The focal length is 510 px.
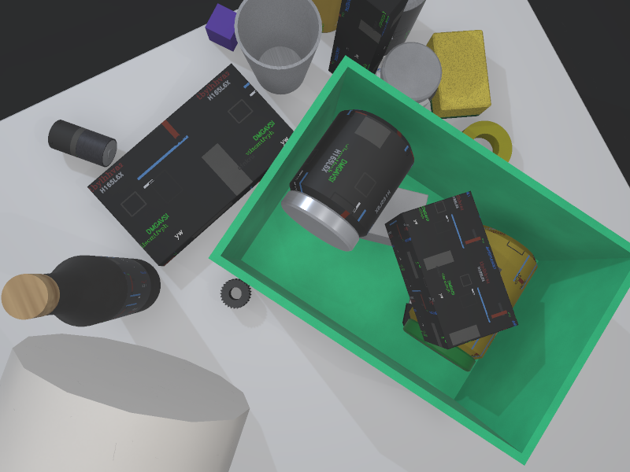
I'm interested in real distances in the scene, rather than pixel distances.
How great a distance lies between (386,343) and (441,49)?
13.10 inches

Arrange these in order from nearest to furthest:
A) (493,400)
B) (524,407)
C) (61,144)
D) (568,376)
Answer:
(568,376), (524,407), (493,400), (61,144)

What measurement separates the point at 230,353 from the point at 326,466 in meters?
0.164

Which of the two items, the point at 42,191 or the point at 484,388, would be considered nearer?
the point at 484,388

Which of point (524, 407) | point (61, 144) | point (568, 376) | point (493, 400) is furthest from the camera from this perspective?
point (61, 144)

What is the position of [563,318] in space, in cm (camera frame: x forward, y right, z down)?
(46.3, 22.8, 7.6)

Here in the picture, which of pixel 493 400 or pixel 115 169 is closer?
pixel 493 400

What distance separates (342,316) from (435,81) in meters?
0.267

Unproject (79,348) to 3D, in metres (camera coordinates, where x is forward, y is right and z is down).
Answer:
(0.236, -0.110, 0.053)

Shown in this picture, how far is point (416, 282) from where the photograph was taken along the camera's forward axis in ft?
1.460

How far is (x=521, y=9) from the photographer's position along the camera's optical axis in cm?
60.6

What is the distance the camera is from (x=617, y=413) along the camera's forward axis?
1.901 ft

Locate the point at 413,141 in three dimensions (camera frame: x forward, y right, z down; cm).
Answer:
(47.8, 9.3, -9.0)

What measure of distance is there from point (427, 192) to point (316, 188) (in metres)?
0.213

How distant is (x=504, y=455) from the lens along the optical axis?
570 millimetres

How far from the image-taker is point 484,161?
0.425m

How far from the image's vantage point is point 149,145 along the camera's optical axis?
0.548 meters

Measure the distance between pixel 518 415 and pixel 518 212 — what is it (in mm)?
185

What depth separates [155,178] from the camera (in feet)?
1.790

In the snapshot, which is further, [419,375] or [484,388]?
[419,375]

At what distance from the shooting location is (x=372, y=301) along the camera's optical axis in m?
0.571

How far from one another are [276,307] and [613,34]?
4.563ft

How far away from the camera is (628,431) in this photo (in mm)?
579
